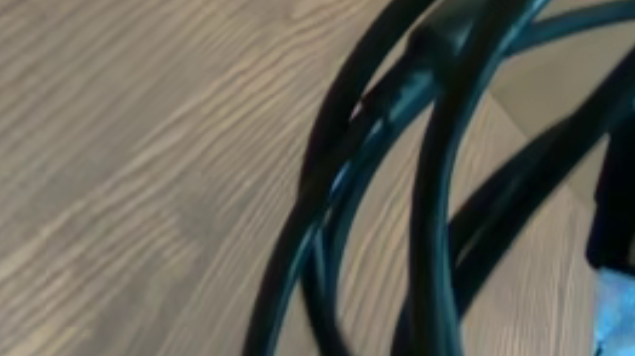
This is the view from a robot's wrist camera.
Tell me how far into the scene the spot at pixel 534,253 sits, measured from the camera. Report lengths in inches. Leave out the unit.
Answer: 31.9
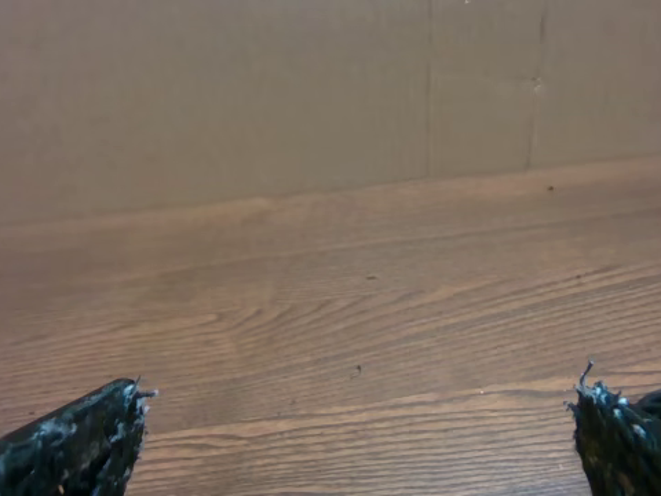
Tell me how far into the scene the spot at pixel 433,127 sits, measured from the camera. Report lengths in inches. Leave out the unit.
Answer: 23.3
